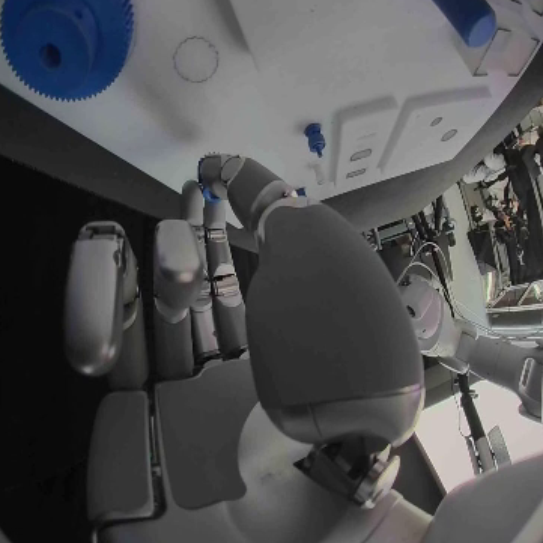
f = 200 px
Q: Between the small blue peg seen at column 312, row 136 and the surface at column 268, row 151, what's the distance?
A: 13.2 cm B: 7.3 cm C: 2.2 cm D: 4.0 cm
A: D: 4.0 cm
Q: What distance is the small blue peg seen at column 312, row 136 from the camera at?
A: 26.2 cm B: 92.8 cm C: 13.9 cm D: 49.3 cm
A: C: 13.9 cm
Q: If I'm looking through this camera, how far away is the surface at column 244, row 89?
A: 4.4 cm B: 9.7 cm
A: B: 9.7 cm
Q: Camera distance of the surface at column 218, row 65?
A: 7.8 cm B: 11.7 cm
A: A: 7.8 cm
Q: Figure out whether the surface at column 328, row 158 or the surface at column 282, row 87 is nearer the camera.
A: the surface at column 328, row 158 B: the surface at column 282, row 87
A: B: the surface at column 282, row 87
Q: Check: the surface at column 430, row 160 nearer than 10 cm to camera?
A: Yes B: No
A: B: No
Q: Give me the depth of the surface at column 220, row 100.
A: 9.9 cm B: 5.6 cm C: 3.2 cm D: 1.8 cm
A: A: 9.9 cm
